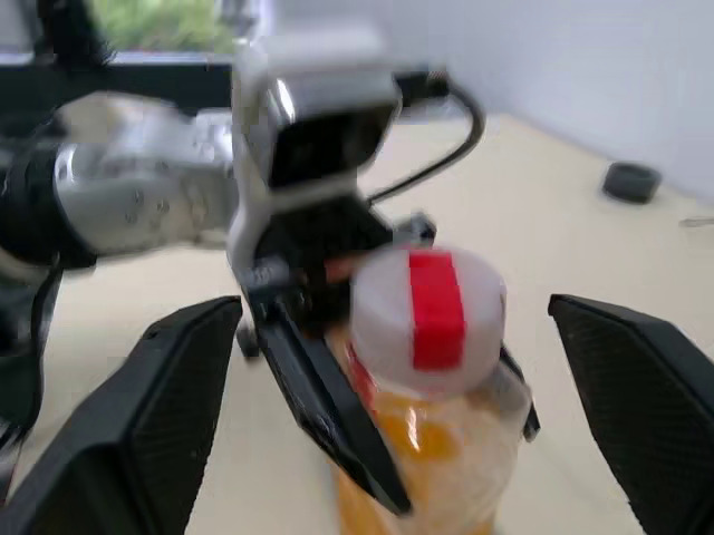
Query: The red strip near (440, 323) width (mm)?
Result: 12 mm.
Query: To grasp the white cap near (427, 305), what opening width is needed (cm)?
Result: 4 cm.
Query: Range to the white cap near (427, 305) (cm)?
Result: 10 cm.
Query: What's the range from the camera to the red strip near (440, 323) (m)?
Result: 0.10 m.
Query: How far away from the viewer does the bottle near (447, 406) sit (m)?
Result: 0.11 m.
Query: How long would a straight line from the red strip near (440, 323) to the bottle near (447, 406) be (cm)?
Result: 3 cm.
